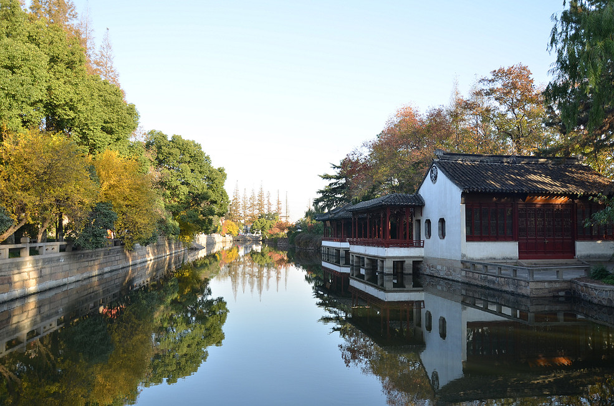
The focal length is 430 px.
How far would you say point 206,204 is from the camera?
43.8 meters

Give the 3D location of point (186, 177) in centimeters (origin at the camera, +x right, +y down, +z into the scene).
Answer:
(-1131, -237, 4081)

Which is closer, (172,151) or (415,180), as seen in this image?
(415,180)

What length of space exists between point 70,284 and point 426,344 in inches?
622

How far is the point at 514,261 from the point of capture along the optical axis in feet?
64.6

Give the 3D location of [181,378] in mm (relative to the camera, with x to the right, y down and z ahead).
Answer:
(-2203, 3081, 7594)

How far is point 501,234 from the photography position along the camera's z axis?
2002cm

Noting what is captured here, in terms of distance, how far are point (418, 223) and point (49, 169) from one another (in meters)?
18.5

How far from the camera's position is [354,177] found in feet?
122

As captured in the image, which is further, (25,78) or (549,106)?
(549,106)

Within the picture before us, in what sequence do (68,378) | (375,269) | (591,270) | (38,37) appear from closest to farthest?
(68,378) → (591,270) → (38,37) → (375,269)

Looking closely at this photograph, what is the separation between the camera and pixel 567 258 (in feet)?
66.9

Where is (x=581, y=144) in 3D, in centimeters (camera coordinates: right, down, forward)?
(1250, -265, 1973)

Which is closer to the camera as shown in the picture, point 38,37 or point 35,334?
point 35,334

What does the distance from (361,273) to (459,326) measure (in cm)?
1543

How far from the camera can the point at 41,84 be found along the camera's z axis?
17.9 m

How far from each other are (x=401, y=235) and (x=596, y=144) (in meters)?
10.1

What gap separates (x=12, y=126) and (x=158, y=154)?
24699 mm

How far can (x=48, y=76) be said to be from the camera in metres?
19.1

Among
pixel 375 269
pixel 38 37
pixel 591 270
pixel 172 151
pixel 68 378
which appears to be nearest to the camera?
pixel 68 378

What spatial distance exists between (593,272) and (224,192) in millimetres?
38490

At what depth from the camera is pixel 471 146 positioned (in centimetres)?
3247

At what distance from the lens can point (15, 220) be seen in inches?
621
